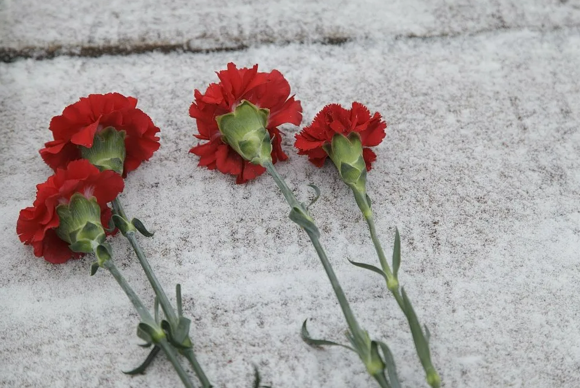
Input: Quick one: depth of the green calyx at (247,132)?
Output: approx. 47.0 cm
Input: What's the spatial distance between the green calyx at (247,132) and the red carnation at (227,102)?
Output: approx. 2.0 cm
Input: Quick one: depth of the narrow green leaf at (417,333)?
Output: approx. 42.0 cm
Input: Say which is more distant from the camera: the spot at (445,86) or the red carnation at (227,102).
Output: the spot at (445,86)
Input: Can you see whether the green stem at (322,258) or the spot at (391,44) is farther from the camera?
Output: the spot at (391,44)
Input: depth from camera for the spot at (334,5)
Output: approx. 60.7 cm
Input: What depth would a depth sensor at the camera report for the spot at (443,101)?
Output: approx. 55.1 cm
